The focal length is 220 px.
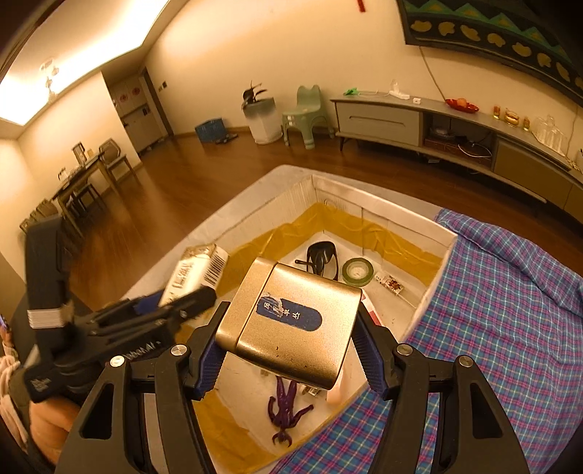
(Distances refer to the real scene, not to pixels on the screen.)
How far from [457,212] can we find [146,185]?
3.186 meters

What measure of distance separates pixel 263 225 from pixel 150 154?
16.647 ft

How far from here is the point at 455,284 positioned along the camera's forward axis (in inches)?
10.49

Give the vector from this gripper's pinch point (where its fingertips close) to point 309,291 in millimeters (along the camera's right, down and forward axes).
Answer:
(7, -18, -36)

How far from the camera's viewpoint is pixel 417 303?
0.878 ft

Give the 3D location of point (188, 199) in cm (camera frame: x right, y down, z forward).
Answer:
(-85.4, -39.8, 170.9)

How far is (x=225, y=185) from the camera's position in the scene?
1.701 metres

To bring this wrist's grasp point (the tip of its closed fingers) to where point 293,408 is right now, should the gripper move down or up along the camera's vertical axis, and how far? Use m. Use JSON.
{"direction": "down", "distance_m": 0.154}

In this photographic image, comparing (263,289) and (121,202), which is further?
(121,202)

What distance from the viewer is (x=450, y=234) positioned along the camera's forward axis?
0.192m

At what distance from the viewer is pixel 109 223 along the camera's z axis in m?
1.994

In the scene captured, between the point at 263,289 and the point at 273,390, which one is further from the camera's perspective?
the point at 273,390

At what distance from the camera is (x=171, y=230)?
1457 millimetres

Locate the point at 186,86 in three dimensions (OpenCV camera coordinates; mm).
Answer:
(-1703, -2623, 2659)

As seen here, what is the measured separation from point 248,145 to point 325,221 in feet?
7.349

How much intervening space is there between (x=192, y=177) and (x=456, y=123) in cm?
235.6

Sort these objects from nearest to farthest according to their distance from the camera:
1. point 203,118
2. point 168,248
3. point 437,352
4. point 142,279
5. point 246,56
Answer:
point 437,352 → point 142,279 → point 168,248 → point 246,56 → point 203,118

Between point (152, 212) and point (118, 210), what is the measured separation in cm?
97.2

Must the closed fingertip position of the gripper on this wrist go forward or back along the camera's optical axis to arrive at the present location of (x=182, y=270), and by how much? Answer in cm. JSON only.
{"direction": "forward", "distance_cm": 6.3}

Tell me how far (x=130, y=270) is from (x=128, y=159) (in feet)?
10.276

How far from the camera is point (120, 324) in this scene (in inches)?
4.29

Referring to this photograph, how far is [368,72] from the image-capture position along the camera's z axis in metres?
1.218

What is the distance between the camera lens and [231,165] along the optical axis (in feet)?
6.413

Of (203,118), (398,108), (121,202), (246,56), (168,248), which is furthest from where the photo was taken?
(203,118)

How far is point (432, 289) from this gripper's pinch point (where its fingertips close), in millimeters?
126

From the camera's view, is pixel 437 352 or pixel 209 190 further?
pixel 209 190

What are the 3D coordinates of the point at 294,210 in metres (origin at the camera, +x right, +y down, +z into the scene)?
(0.005, -0.054, 0.332)
